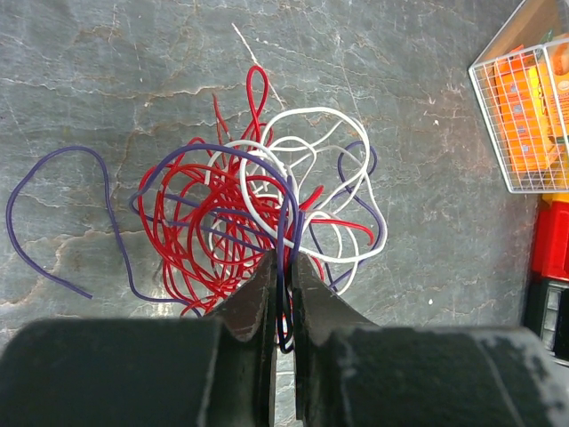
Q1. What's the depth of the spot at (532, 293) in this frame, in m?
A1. About 0.546 metres

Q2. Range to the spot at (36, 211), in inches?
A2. About 7.0 inches

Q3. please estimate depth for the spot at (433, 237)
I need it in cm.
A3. About 39.2 centimetres

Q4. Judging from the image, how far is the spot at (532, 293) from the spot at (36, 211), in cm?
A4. About 64.5 centimetres

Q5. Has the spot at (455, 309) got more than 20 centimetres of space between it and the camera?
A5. Yes

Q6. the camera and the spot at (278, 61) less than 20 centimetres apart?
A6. No

